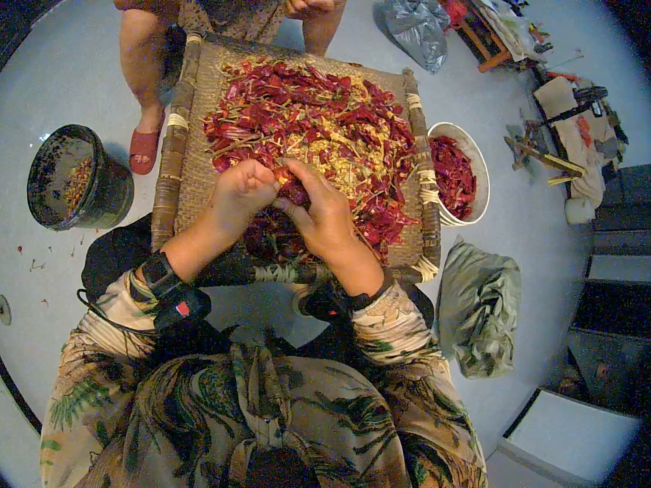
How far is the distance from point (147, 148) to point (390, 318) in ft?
2.694

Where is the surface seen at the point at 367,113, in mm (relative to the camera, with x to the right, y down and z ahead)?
(93, -275, 475)

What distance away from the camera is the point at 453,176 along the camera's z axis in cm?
64.6

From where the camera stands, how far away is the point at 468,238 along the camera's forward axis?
86.46 inches

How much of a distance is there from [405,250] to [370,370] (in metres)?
0.302

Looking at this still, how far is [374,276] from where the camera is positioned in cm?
32.5

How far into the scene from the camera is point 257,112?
0.436 meters

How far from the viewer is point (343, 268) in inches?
12.21

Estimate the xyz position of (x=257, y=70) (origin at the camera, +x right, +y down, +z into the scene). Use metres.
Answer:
(-0.147, -0.400, 0.459)

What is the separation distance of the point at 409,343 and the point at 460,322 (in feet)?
2.242

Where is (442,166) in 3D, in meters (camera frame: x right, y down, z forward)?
(0.338, -0.220, 0.638)

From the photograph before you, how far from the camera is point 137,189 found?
0.611 meters

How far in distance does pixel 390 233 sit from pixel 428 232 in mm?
86

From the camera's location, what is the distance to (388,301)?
1.049ft

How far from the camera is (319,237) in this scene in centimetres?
29.5

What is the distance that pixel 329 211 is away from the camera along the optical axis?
284 millimetres
